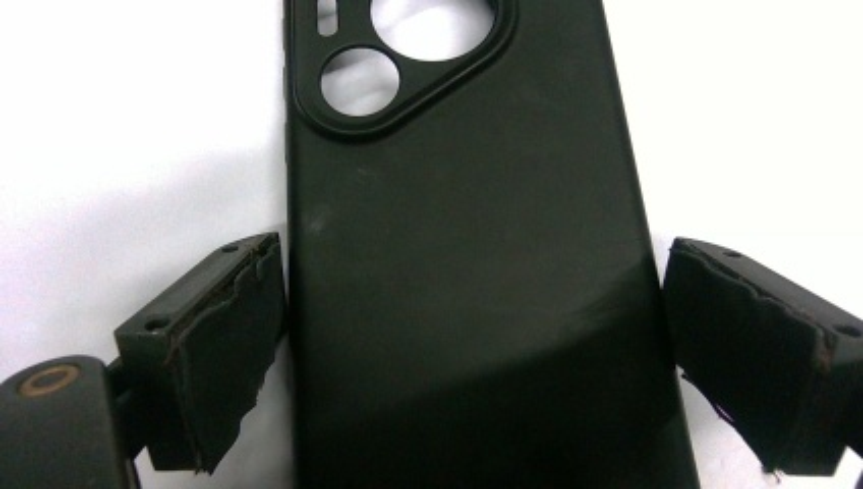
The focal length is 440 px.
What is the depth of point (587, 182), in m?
0.089
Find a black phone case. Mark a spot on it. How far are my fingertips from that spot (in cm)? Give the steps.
Where the fingertips would meet: at (469, 274), depth ≈ 11.4 cm
Black phone case: at (483, 363), depth ≈ 8.4 cm
Forward = object depth − fingertip depth = 8.4 − 11.4 = -3.0 cm
Right of the fingertips ≈ 0.0 cm
Down from the fingertips ≈ 1.5 cm
Distance = √(forward² + right² + down²) = √((-3.0)² + 0.0² + 1.5²) = 3.4 cm
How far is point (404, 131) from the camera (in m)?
0.091
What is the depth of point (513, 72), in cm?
9.2
